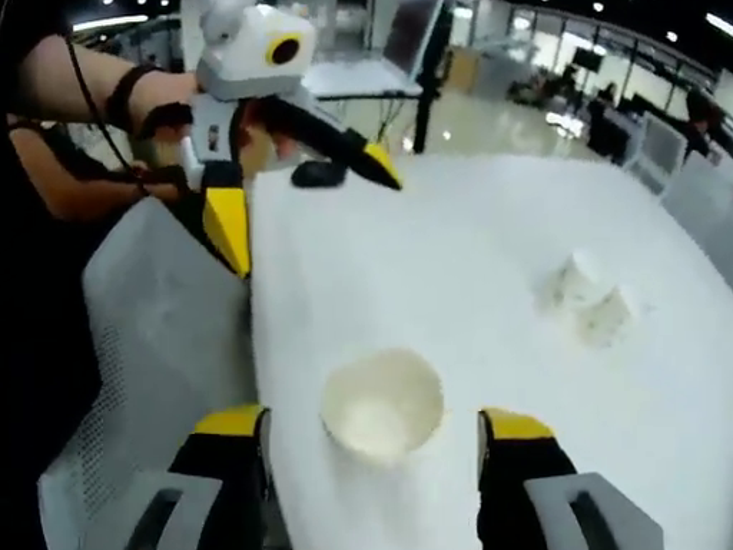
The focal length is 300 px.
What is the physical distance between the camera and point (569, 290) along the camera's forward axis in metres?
0.29

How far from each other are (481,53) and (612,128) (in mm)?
2249

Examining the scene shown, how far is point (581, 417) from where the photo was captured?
24.0 centimetres

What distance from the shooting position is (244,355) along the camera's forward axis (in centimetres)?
30.4

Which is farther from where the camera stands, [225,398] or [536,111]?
[536,111]

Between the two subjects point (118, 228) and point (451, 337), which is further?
point (451, 337)

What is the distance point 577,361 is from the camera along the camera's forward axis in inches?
11.34

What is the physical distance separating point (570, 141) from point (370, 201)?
451.0 cm

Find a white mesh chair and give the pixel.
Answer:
(155, 345)

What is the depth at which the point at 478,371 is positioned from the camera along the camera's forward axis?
284mm

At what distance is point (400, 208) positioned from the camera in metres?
0.47

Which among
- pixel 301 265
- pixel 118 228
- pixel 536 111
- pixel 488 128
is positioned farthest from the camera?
pixel 536 111

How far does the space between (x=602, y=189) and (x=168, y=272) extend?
94.6cm

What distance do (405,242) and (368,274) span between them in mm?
80

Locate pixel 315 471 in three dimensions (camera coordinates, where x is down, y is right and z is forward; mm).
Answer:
(165, -43, 214)

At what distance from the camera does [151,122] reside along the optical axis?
0.17m

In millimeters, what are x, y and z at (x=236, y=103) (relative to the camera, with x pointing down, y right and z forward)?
(-120, -91, 174)

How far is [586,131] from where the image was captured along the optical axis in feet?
10.83
